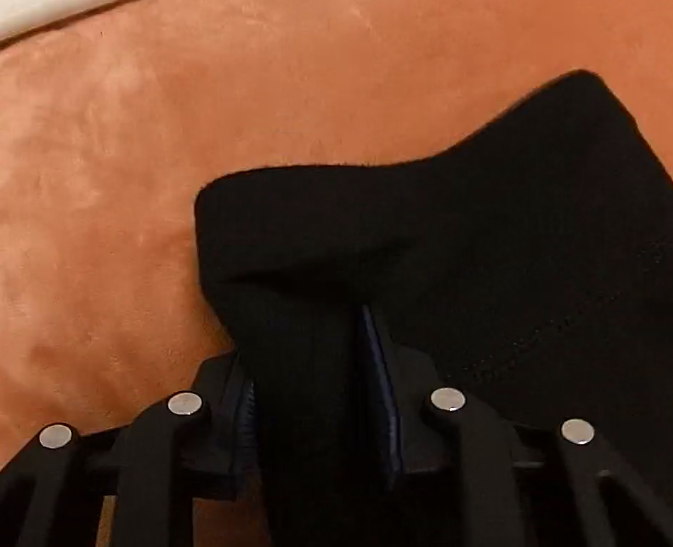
Check whether the distance from the camera to pixel <117, 383> is below 20 cm. (yes/no)
yes
how far away is pixel <132, 325> from the camera in this shot
[centimetres] Just the number.
13.9
How far off is pixel <71, 308> from whoever took this picture? [centimetres] Just the number.
13.8
How much distance separates the camera from pixel <330, 120>? [centimetres] Just the number.
17.1
Tell me the distance from the viewpoint to pixel <652, 118>. [centimetres] Just the number.
19.3
I want to know how far pixel <235, 407> is from the camera. [centimetres] Just the number.
8.1
